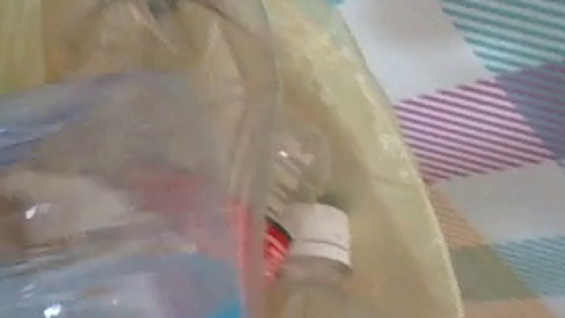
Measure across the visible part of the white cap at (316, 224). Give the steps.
True span ≈ 1.9 cm
Opposite edges: (316, 205), (316, 256)
Span in pixels = 256 - 205 = 51 px
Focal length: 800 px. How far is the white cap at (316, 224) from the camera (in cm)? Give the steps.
Distance from the camera = focal length · true span / span in pixels = 800 · 1.9 / 51 = 29.8 cm
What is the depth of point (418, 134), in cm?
52.5
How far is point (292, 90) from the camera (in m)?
0.27
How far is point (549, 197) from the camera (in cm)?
53.8
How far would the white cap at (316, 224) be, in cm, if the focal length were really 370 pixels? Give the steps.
Distance from the camera = focal length · true span / span in pixels = 370 · 1.9 / 51 = 13.8 cm
